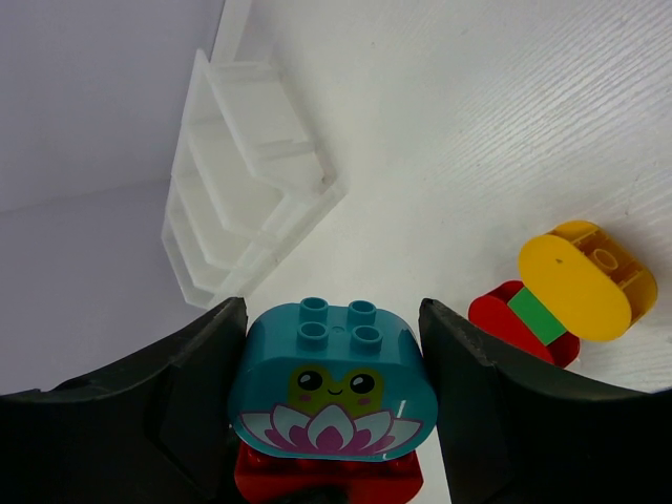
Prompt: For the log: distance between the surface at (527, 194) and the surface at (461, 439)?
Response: That's roughly 18.7 cm.

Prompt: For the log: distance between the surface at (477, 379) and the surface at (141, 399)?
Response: That's roughly 6.7 cm.

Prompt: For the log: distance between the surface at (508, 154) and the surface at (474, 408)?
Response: That's roughly 19.9 cm.

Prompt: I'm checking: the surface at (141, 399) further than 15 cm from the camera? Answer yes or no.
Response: No.

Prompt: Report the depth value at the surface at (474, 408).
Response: Around 9.1 cm.

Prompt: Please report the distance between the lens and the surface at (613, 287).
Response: That's 19.1 cm.

